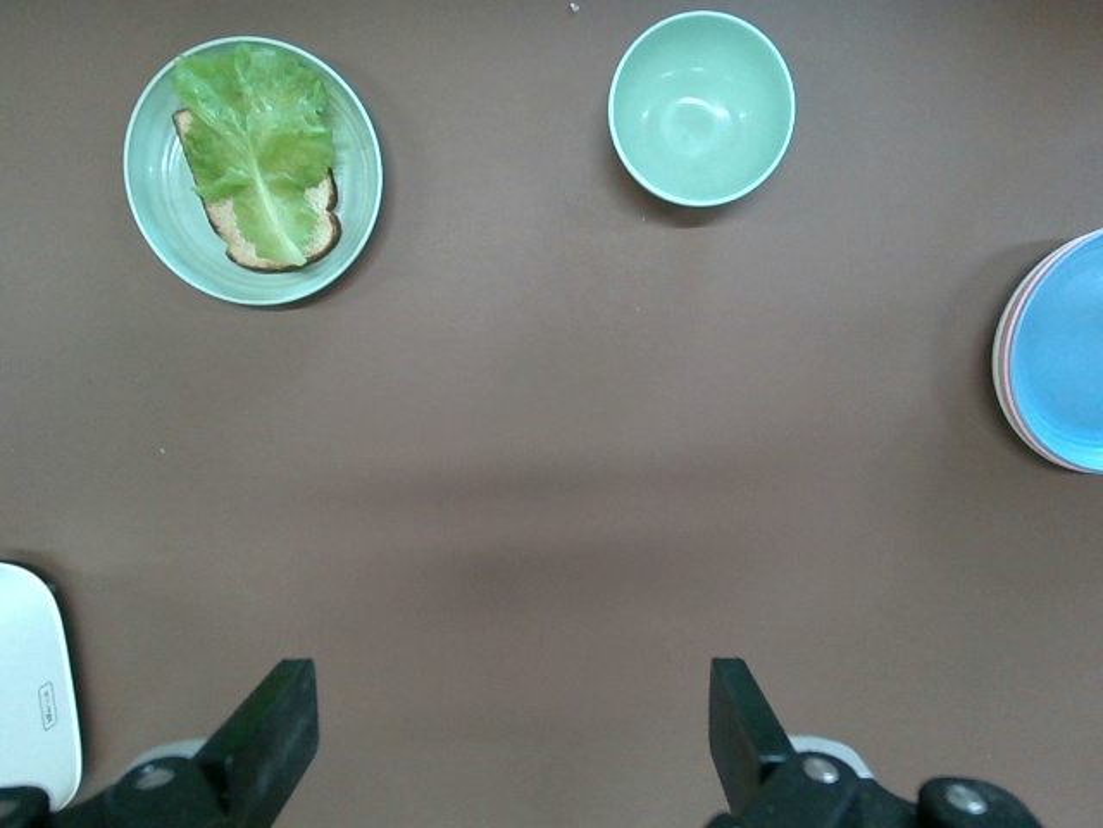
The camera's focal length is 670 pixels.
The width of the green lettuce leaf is 4.3in.
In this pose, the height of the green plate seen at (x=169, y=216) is 0.7in.
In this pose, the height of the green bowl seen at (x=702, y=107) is 1.9in.
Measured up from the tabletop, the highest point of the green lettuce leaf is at 2.0in.
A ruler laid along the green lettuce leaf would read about 6.5in.
